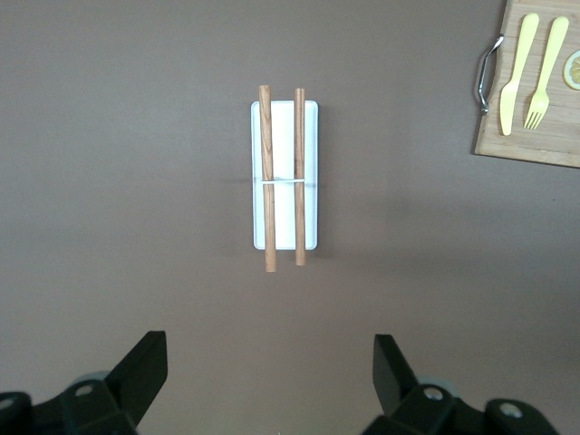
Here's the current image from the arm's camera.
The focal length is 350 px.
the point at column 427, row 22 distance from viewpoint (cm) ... 53
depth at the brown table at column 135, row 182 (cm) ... 59
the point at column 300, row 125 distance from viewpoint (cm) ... 47
